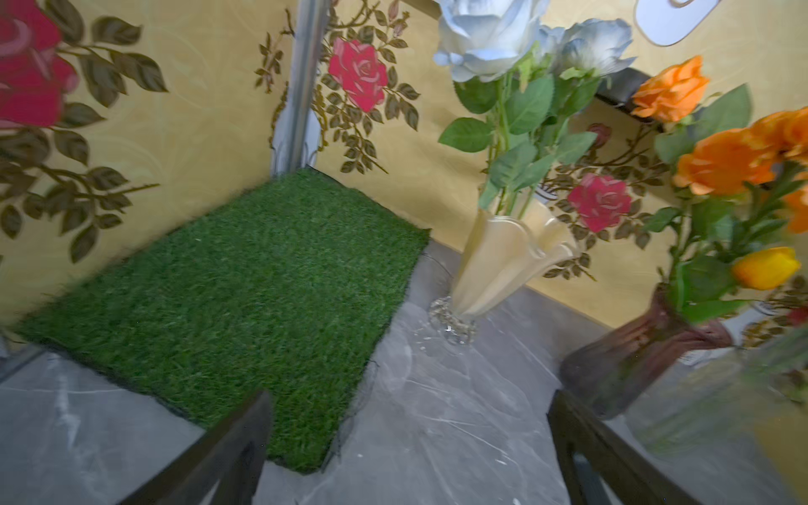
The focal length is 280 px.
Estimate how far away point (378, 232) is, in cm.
59.2
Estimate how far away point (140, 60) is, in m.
0.289
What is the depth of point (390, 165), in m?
0.644
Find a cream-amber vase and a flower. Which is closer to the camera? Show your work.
Cream-amber vase: at (514, 248), depth ≈ 34.0 cm
Flower: at (489, 30), depth ≈ 17.4 cm
Depths: 17.4 < 34.0
Closer: flower
